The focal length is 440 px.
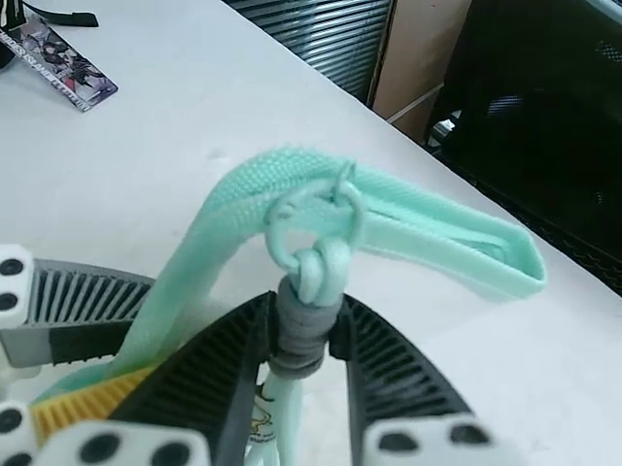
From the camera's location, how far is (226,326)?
0.381 ft

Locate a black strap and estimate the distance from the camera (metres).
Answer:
[72, 18], 0.495 metres

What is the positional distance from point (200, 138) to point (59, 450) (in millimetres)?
391

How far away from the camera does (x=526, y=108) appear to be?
0.532 meters

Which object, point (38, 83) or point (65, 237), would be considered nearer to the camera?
point (65, 237)

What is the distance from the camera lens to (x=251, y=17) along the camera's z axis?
86.1 cm

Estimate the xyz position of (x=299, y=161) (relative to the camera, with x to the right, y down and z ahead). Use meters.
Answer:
(-0.006, -0.018, 0.111)

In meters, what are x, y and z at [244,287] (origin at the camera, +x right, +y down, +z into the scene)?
(-0.060, 0.042, 0.340)

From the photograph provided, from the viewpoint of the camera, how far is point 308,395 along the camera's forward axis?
11.75 inches

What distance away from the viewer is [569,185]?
0.544m

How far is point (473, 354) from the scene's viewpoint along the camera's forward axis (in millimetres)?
347

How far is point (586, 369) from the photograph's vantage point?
36.1cm

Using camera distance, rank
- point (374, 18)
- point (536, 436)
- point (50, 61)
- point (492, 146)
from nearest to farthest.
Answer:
point (536, 436) < point (50, 61) < point (492, 146) < point (374, 18)

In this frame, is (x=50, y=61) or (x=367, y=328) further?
(x=50, y=61)

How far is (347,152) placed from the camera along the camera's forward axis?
0.468 m

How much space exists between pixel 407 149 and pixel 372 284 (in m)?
0.194

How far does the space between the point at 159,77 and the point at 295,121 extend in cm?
15.5

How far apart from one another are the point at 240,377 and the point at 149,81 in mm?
451
